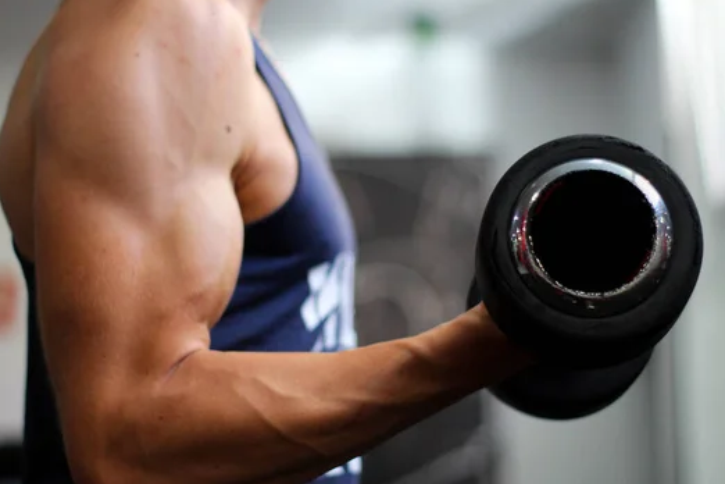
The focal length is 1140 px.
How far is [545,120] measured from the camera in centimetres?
408

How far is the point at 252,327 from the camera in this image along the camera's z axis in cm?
84

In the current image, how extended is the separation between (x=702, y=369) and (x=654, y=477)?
55 cm

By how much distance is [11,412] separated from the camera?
389 centimetres

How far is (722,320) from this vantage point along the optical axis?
3.39m

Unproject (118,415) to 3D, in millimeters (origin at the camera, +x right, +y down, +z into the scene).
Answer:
(-138, 98, 649)

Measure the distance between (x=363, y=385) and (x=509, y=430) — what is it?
3.29m

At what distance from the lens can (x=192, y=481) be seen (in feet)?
2.12

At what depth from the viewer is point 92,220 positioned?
69 cm

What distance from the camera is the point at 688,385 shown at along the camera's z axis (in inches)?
135

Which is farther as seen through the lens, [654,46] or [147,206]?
[654,46]

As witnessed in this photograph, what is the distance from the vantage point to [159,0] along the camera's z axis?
77cm

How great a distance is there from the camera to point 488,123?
4054 mm

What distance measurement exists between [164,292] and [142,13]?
0.20 m

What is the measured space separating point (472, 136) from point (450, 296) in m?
0.59

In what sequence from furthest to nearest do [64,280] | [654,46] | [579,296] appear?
[654,46] → [64,280] → [579,296]

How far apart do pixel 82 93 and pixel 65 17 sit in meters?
0.12

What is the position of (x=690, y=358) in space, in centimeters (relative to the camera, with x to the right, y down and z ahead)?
(99, 35, 342)

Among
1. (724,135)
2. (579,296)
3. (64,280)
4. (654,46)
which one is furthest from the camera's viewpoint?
(654,46)

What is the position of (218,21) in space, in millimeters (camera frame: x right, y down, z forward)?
(-98, -150, 779)

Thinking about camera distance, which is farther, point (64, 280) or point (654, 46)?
point (654, 46)

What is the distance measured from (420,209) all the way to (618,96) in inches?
32.4

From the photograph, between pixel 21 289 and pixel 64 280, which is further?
pixel 21 289
